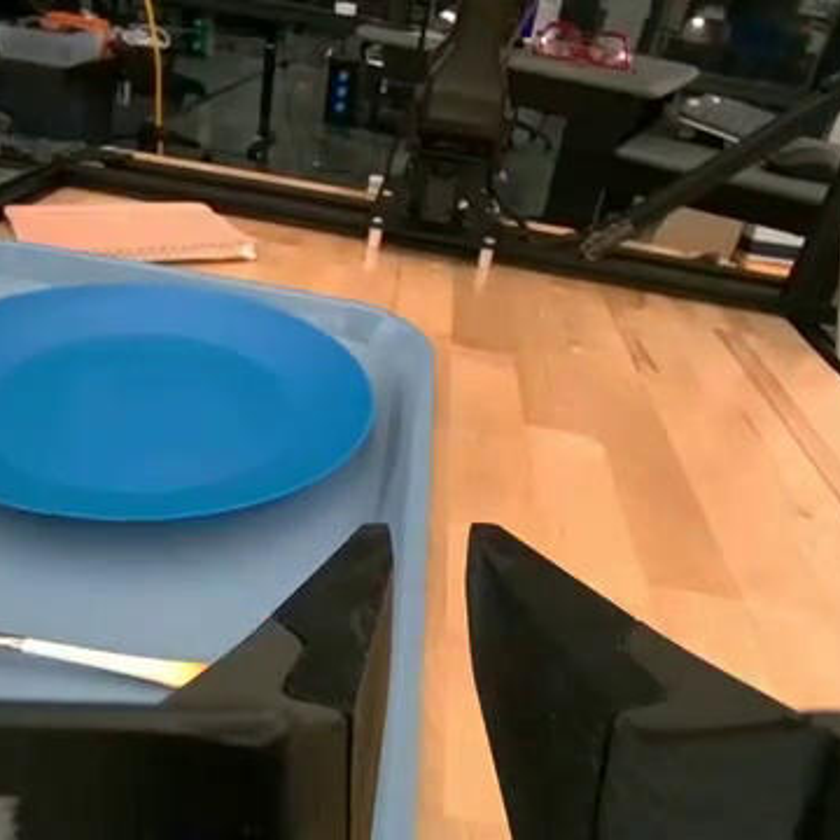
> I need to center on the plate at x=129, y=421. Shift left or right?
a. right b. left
b.
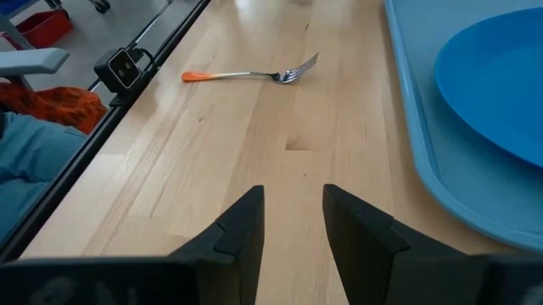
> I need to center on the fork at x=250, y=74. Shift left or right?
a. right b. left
b.
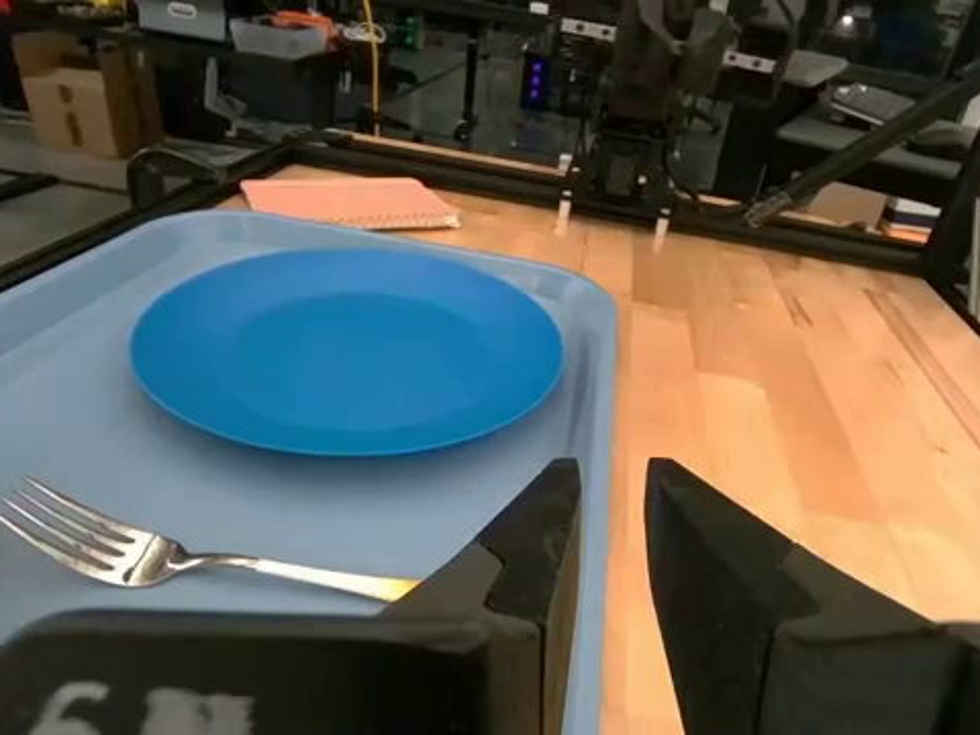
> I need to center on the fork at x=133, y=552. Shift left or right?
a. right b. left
b.
